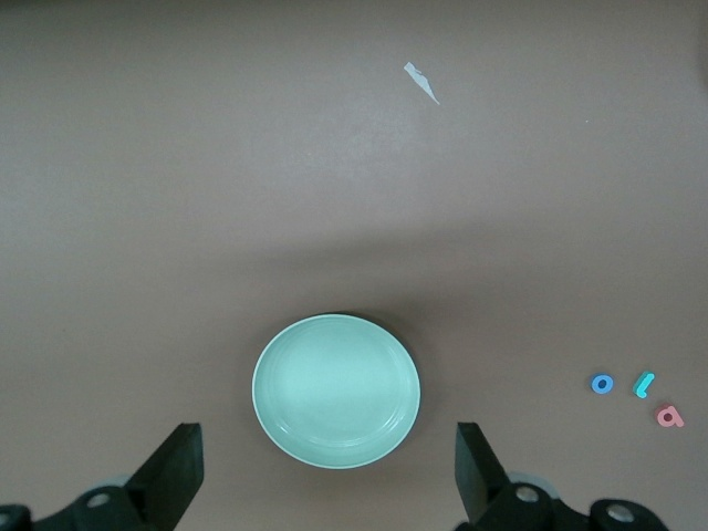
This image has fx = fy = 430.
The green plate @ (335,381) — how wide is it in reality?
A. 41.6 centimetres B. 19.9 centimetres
B
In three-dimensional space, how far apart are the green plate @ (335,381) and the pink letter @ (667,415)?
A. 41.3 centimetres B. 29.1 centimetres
A
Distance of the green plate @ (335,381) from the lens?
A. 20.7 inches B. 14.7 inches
A
